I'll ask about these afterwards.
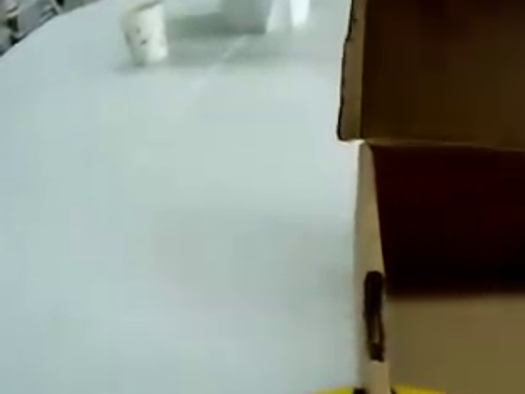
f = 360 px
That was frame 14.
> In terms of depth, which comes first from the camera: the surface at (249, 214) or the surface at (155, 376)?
The surface at (155, 376)
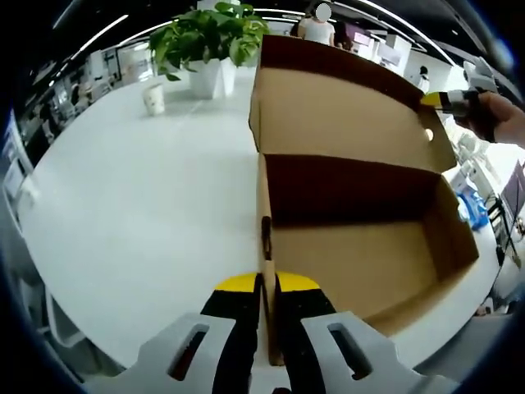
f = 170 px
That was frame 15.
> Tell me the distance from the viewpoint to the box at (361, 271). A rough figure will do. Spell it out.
Six inches
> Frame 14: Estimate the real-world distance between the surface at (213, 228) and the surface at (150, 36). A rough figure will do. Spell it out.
Thirteen inches
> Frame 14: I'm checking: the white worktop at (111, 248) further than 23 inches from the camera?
No
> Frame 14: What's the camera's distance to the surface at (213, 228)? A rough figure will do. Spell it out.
Ten inches
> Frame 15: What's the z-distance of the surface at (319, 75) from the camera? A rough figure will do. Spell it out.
Seven inches
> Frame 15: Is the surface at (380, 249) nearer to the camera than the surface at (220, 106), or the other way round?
The surface at (380, 249)
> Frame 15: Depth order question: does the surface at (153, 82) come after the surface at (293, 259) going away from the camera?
Yes
